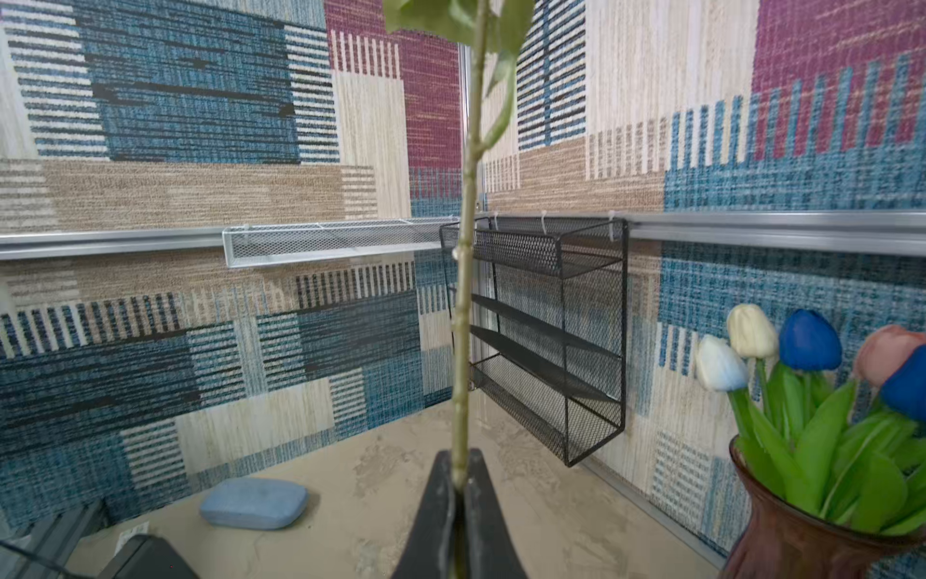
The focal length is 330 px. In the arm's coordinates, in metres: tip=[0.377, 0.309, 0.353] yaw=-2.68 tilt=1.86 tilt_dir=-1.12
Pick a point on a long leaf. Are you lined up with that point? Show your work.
Long leaf: at (818, 441)
Going straight down, the gripper lands at: (459, 472)
Gap right in the image ≈ 0.259 m
Gap up in the image ≈ 0.132 m
Image right, in the arm's axes = (cos(yaw), sin(yaw)) = (cos(-2.68), sin(-2.68)) = (-0.895, -0.445)
Image up, in the arm's axes = (-sin(yaw), cos(yaw)) = (0.445, -0.895)
Move = gap right × image right + gap up × image up = 0.259 × (-0.895, -0.445) + 0.132 × (0.445, -0.895) = (-0.173, -0.233) m
New position = tip + move = (0.377, 0.309) + (-0.173, -0.233) = (0.204, 0.076) m
Length of the move = √((-0.173)² + (-0.233)²) = 0.290 m
Lined up (within 0.02 m)? 0.290 ≥ 0.02, so no
